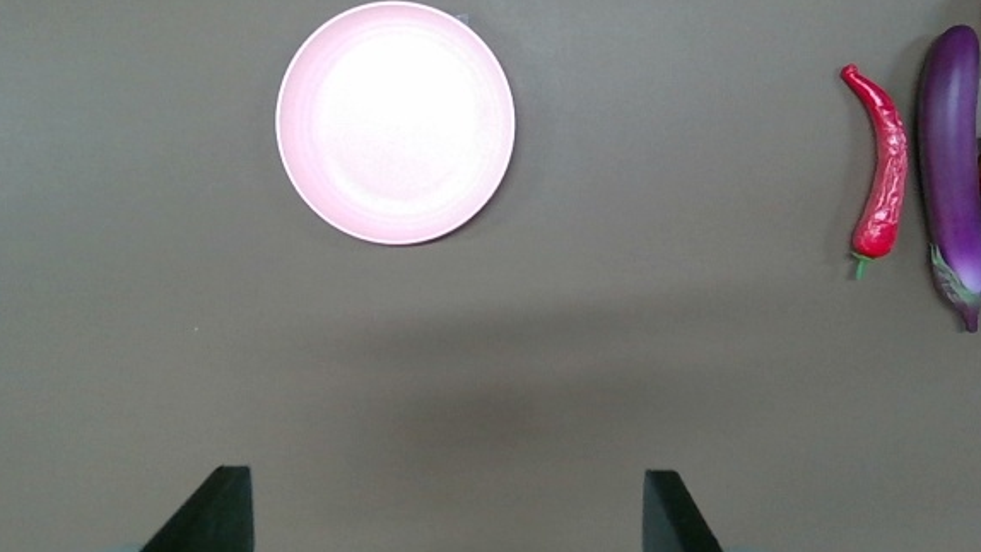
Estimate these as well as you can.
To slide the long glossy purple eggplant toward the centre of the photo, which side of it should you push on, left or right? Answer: Right.
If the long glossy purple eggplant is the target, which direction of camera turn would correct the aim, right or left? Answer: Right.
